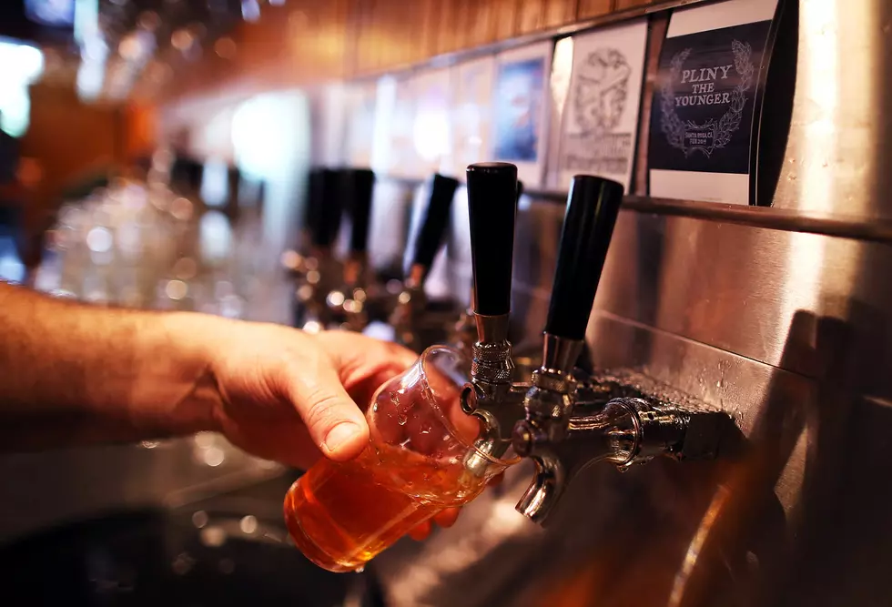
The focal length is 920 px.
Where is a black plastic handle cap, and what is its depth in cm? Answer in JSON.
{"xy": [582, 253], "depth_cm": 42.6}
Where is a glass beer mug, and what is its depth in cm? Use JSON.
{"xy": [394, 468], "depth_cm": 48.4}
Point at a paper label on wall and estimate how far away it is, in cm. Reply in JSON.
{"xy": [603, 105], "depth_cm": 58.1}
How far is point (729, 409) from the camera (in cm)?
49.1
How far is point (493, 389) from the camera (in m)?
0.454
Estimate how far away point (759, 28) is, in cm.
47.4
